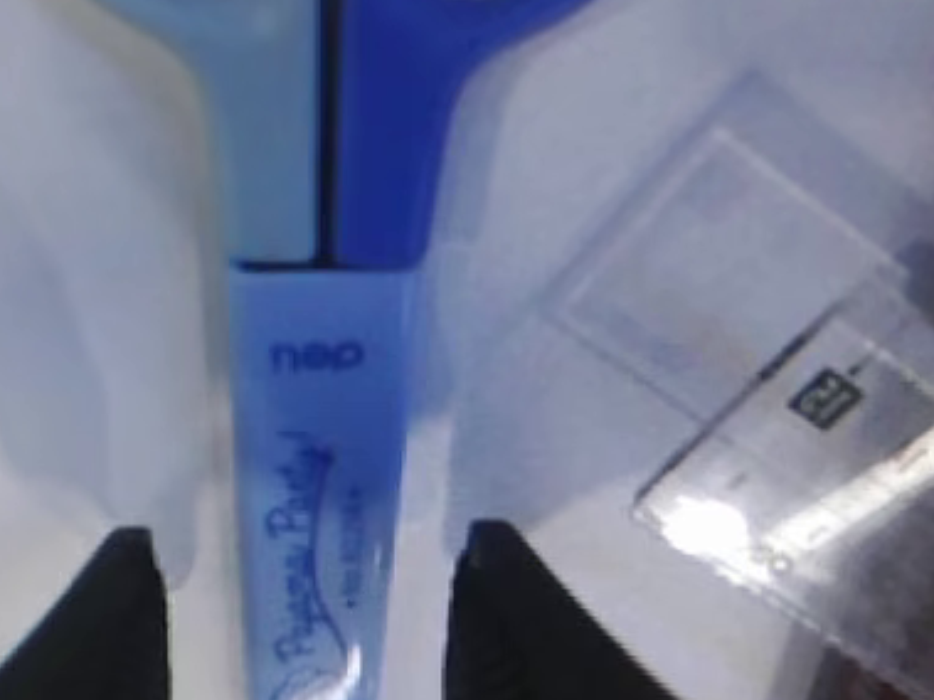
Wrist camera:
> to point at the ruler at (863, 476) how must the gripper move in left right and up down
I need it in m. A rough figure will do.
0.05 metres right / 0.01 metres up.
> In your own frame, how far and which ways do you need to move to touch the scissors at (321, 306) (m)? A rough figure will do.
0.00 metres right / 0.03 metres up / 0.00 metres forward.
